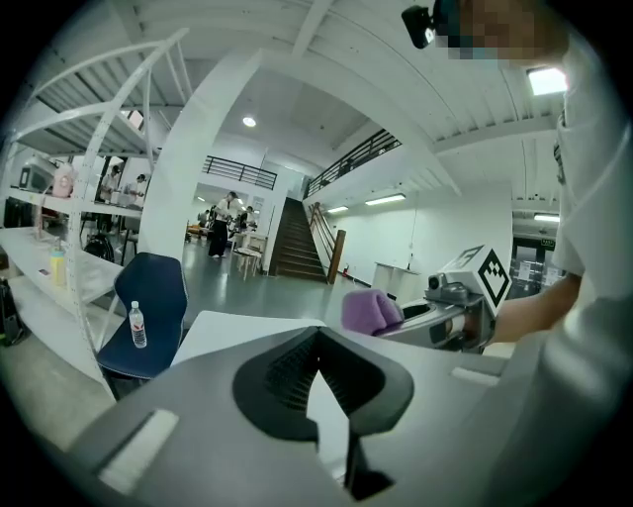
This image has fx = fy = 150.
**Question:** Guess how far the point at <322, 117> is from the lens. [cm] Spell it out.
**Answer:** Three hundred ninety-five centimetres

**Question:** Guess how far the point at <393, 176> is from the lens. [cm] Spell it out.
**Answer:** Two hundred seventy-eight centimetres

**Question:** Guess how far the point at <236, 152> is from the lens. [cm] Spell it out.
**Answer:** Five hundred nine centimetres

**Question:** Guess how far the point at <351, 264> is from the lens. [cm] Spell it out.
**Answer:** Four hundred thirty-seven centimetres

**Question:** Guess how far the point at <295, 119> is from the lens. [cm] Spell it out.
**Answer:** Four hundred twenty-one centimetres

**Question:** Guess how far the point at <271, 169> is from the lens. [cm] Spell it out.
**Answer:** Five hundred eighty-seven centimetres

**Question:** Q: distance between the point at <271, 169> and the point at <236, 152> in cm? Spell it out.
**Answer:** One hundred sixty-six centimetres

